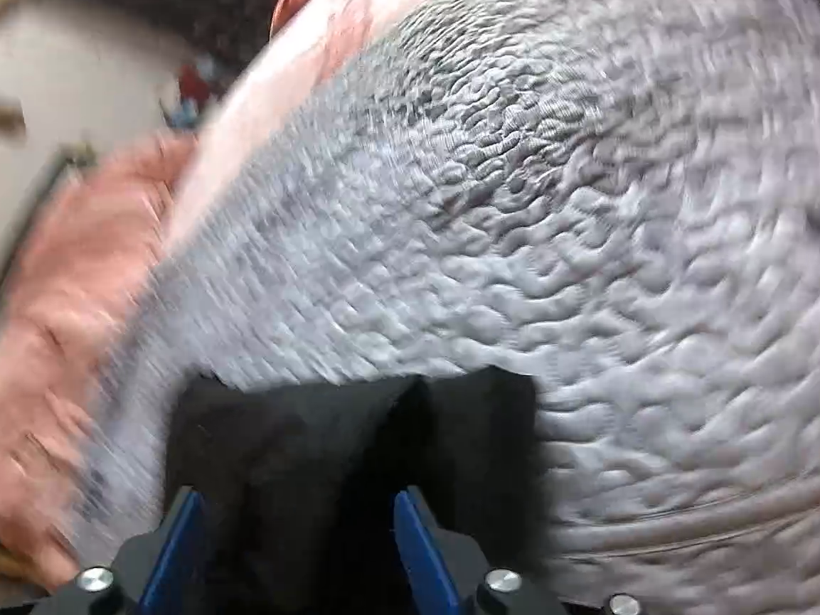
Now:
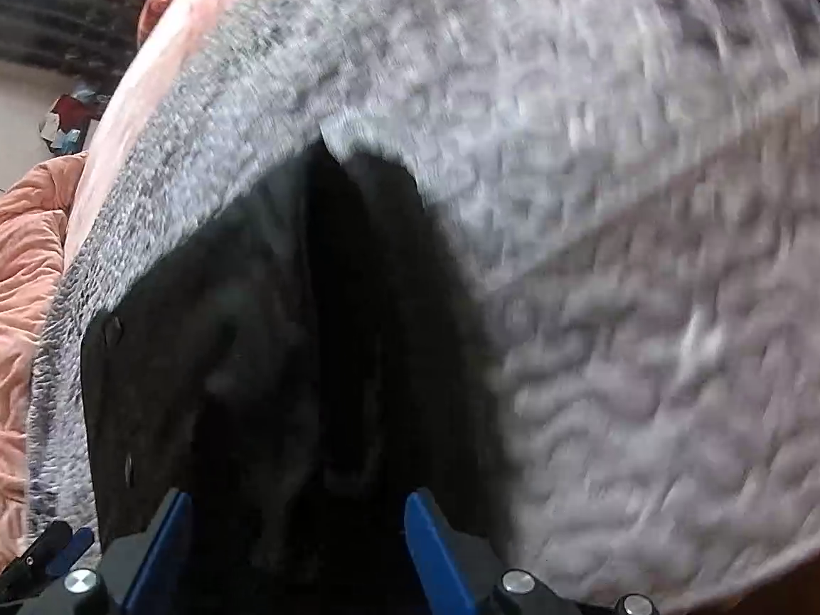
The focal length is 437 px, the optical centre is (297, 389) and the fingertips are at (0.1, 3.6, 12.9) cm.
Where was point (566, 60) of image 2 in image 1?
[737, 319]
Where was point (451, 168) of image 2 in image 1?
[581, 394]
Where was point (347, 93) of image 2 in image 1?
[498, 233]
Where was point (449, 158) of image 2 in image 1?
[582, 382]
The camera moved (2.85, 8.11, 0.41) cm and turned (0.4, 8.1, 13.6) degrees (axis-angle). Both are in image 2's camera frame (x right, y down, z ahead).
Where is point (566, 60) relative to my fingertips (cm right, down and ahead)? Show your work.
Same point in image 1: (737, 319)
Lens distortion: too large to triangulate
Depth: about 12.3 cm
Right of the camera: about 11.9 cm
Down from the camera: about -14.6 cm
Offset = (right, down, depth) - fingertips = (11.9, -14.6, 12.3) - (0.1, 3.6, 12.9) = (11.8, -18.2, -0.6) cm
Would closing now pinch that exact spot? no
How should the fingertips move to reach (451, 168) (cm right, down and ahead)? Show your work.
Same point in image 1: (581, 394)
Lens distortion: too large to triangulate
Depth: about 18.6 cm
Right of the camera: about 7.6 cm
Down from the camera: about -10.9 cm
Offset = (right, down, depth) - fingertips = (7.6, -10.9, 18.6) - (0.1, 3.6, 12.9) = (7.5, -14.5, 5.7) cm
Would closing now pinch that exact spot? no
